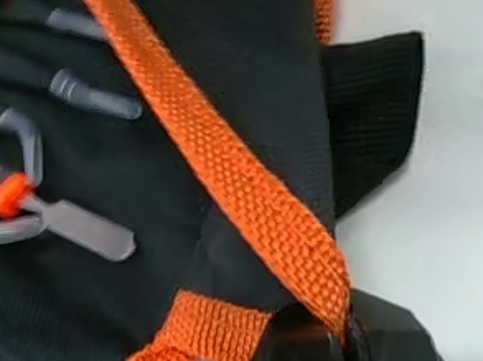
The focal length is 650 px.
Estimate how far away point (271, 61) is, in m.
0.12
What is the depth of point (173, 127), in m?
0.12
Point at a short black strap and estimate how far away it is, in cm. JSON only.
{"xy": [379, 119], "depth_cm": 12.2}
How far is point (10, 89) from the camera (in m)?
0.15
